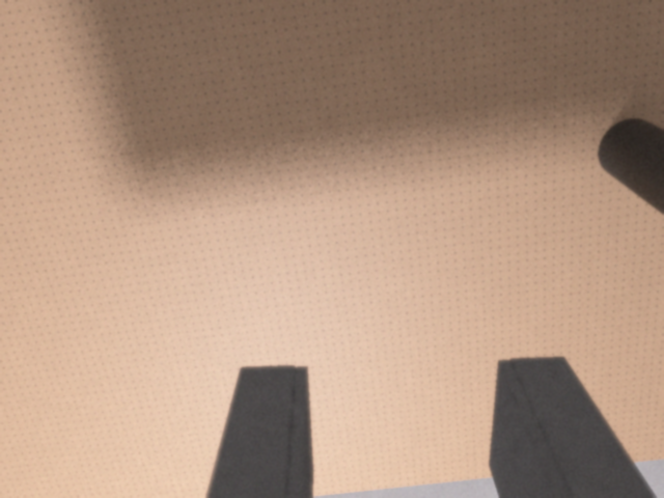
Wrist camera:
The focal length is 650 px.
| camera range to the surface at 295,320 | 107 centimeters |
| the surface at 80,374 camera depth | 111 centimeters |
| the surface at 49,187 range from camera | 98 centimeters |
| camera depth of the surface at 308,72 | 91 centimeters |
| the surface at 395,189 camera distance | 98 centimeters |
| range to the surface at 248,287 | 105 centimeters |
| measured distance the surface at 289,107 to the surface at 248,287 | 30 centimeters |
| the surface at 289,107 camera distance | 93 centimeters |
